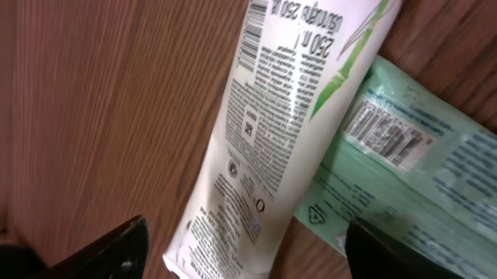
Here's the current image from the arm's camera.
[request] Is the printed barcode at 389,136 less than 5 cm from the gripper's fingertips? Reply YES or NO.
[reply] NO
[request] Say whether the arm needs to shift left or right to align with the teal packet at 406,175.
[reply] Right, I think.
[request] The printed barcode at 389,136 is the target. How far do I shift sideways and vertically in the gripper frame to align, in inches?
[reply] Move the gripper 2.3 in to the right and 1.2 in up.
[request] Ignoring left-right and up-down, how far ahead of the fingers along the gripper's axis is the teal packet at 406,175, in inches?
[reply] About 0.6 in along the axis.
